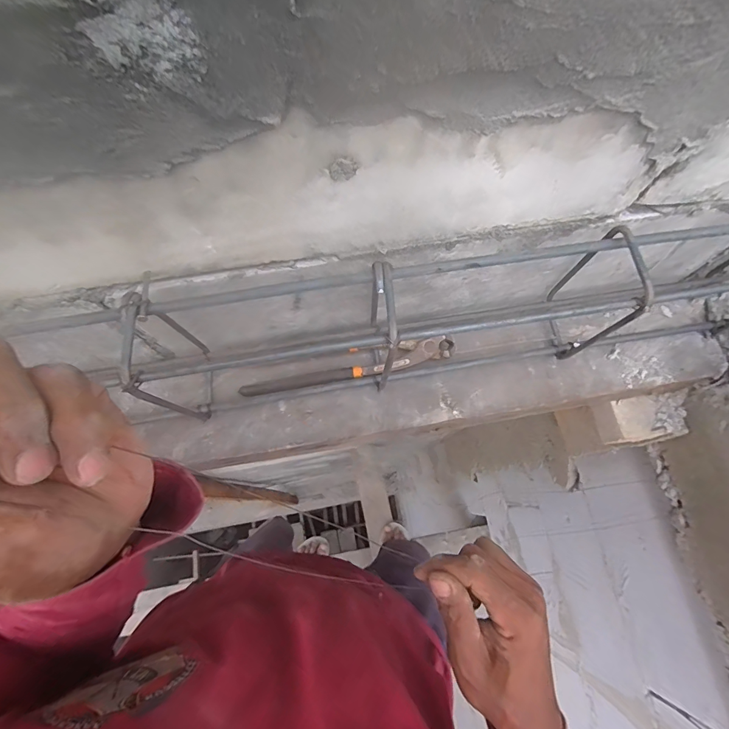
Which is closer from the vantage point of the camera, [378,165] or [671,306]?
[378,165]

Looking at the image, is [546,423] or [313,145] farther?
[546,423]

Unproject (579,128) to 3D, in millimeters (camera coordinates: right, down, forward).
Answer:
(128, -141, 230)

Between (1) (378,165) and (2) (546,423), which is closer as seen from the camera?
(1) (378,165)

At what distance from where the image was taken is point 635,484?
1.893ft

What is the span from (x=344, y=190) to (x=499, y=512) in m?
1.109

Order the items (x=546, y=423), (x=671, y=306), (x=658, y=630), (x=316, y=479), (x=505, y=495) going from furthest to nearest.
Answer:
1. (x=316, y=479)
2. (x=505, y=495)
3. (x=546, y=423)
4. (x=658, y=630)
5. (x=671, y=306)

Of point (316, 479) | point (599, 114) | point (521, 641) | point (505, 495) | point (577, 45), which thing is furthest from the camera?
point (316, 479)

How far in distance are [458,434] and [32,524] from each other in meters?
1.414

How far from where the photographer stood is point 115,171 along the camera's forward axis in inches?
7.90

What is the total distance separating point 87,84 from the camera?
0.154 meters

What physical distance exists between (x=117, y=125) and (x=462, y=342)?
1.132ft

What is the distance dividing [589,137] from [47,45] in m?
0.272

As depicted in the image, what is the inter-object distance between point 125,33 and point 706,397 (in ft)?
1.919

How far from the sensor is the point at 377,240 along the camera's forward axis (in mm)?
298

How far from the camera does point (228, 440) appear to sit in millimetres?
384

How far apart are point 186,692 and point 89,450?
0.539ft

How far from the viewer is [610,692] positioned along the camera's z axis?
2.321ft

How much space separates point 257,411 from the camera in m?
0.391

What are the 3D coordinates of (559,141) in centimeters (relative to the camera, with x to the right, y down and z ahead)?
(12.0, -13.7, 23.7)

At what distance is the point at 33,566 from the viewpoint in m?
0.133

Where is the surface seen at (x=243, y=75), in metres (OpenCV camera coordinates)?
(-0.052, -0.123, 0.165)

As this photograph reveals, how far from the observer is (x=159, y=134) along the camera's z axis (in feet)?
0.607
